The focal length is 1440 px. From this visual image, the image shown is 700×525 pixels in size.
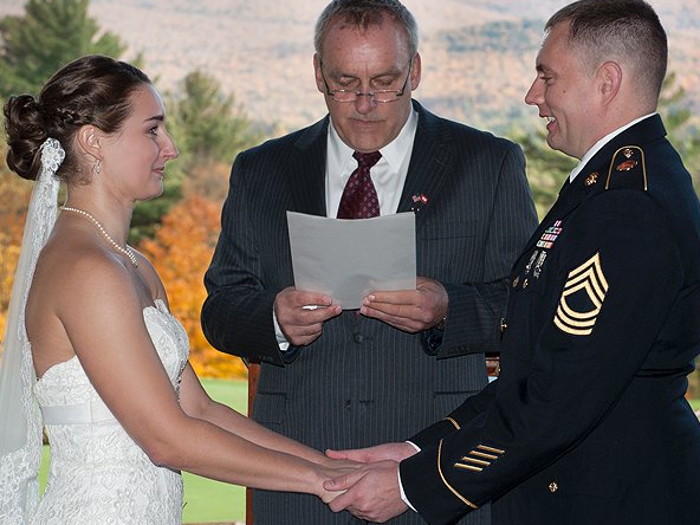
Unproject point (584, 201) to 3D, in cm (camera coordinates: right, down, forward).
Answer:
(42, -11, 256)

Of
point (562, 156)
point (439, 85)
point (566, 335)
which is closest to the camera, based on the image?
point (566, 335)

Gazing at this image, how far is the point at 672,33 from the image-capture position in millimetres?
54015

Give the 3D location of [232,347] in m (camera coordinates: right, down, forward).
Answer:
(-0.27, 0.19, 3.30)

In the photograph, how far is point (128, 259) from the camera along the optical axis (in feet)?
9.87

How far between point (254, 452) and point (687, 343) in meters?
0.95

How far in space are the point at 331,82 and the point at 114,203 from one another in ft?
2.05

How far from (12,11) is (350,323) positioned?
41021 mm

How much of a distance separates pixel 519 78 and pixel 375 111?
5281 cm

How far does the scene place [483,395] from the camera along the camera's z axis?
10.3 feet

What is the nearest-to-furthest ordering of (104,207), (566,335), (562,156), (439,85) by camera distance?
(566,335) → (104,207) → (562,156) → (439,85)

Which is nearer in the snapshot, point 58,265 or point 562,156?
point 58,265

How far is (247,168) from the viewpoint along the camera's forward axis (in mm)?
3493

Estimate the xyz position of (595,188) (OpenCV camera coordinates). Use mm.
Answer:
(435, -131, 2552)

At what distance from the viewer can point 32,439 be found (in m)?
3.10

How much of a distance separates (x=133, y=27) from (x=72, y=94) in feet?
159

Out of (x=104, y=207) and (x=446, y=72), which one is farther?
(x=446, y=72)

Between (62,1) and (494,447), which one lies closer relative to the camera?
(494,447)

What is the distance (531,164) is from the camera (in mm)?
37171

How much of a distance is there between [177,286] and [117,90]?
31723 mm

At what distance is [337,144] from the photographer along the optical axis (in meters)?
3.46

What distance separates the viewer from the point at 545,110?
8.88ft

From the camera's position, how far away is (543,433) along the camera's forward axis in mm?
2540
